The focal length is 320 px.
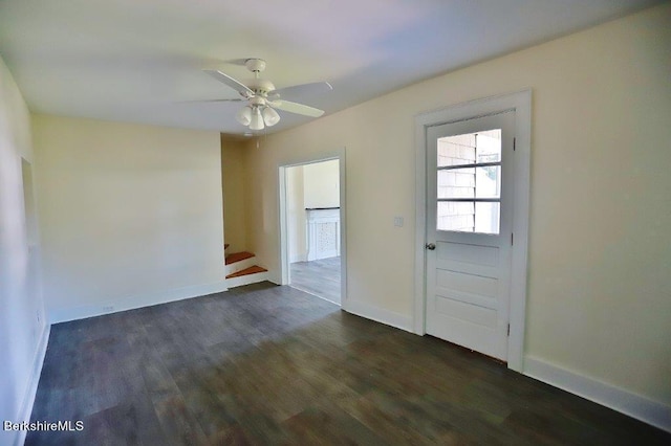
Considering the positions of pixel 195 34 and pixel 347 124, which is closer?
pixel 195 34

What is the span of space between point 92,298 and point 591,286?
531cm

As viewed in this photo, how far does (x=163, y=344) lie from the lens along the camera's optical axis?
3287mm

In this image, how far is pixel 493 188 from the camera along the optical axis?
274 centimetres

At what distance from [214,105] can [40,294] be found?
2.85m

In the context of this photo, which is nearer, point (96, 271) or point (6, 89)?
point (6, 89)

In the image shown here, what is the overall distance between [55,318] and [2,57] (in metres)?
3.02

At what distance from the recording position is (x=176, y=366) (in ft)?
9.34

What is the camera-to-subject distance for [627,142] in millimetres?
2049

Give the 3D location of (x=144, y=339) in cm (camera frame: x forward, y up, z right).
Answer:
(342, -125, -204)

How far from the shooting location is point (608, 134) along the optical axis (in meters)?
2.12

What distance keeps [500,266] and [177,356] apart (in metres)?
3.06

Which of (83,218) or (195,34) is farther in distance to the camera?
(83,218)

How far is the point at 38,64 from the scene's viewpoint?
2.44m

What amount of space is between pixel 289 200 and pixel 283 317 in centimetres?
359

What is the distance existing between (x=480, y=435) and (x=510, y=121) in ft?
7.46

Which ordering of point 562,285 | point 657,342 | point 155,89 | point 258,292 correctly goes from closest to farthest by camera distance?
1. point 657,342
2. point 562,285
3. point 155,89
4. point 258,292

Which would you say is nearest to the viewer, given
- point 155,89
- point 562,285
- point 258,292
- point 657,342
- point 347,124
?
point 657,342

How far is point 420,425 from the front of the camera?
2057 millimetres

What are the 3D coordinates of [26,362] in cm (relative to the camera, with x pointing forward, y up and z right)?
(241, -105, -233)

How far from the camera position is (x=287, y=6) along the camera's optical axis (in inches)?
70.2

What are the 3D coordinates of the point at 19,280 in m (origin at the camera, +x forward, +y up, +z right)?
(2.41, -0.43, -2.38)

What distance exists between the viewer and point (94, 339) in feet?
11.3
